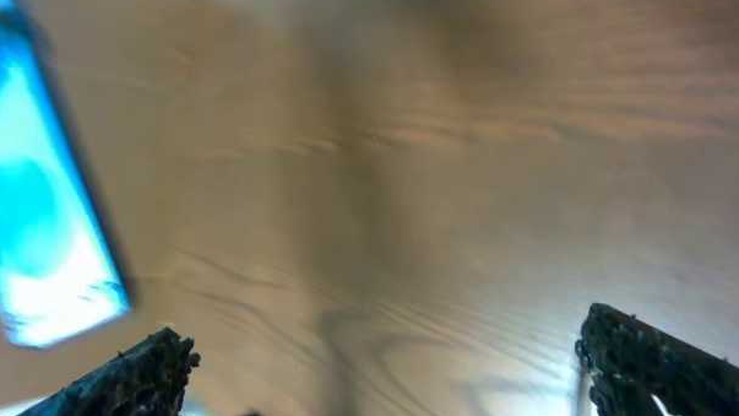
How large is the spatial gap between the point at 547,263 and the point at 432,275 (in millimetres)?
107

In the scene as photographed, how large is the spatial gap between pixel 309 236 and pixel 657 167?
364 mm

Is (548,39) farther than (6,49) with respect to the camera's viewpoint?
Yes

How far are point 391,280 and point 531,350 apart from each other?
0.148m

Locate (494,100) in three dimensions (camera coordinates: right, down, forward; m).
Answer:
(0.106, -0.091, 0.337)

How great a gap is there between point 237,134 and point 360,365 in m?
0.408

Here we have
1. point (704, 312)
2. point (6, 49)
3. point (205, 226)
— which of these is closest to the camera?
point (6, 49)

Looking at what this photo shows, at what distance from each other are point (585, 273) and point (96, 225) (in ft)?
0.973

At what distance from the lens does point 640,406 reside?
0.249 ft

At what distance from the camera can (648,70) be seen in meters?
0.262

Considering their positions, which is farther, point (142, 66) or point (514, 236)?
point (142, 66)

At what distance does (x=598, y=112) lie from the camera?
0.282 metres

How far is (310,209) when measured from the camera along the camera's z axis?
1.645 ft

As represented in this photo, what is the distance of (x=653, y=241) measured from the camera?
0.258 metres

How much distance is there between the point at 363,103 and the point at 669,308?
0.329 metres

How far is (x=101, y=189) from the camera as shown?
736 mm

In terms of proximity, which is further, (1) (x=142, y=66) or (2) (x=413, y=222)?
(1) (x=142, y=66)

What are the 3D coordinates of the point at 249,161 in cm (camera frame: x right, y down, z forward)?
(-18.5, -7.1, 61.0)

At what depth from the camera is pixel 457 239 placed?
35.7 cm

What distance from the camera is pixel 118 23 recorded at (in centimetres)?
73.4

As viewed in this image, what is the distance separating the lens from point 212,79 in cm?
70.8

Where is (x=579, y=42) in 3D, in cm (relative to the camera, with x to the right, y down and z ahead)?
(15.5, -12.2, 29.3)

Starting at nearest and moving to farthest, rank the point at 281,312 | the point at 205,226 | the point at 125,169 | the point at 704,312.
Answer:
the point at 704,312 < the point at 281,312 < the point at 205,226 < the point at 125,169
